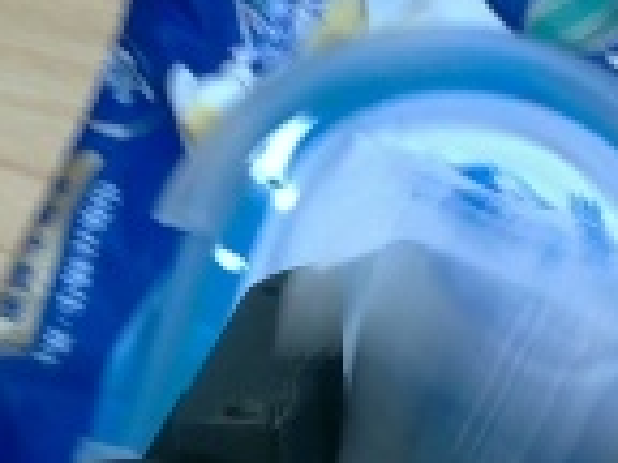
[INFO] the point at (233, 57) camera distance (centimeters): 14.5
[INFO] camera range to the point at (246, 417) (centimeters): 7.1
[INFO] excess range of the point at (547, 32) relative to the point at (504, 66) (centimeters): 2.7
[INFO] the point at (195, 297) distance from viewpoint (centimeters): 12.6
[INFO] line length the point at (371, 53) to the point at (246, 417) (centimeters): 7.2
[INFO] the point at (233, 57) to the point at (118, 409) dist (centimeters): 5.5
